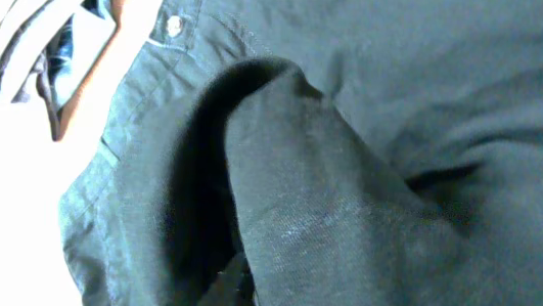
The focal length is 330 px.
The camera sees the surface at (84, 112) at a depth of 33.8 centimeters.
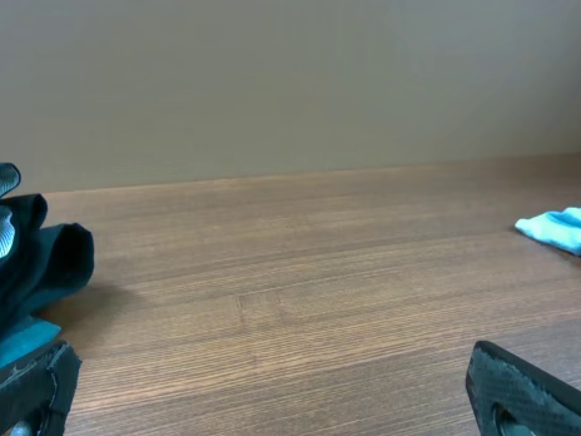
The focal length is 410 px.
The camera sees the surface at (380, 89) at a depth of 63.3 centimeters.
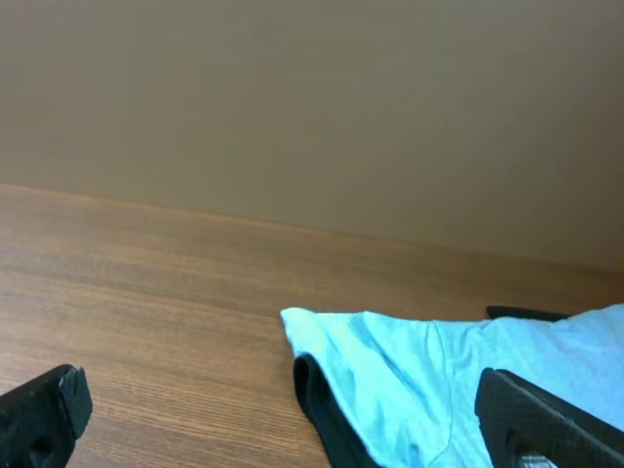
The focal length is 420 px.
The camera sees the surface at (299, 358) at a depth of 34.6 centimeters.
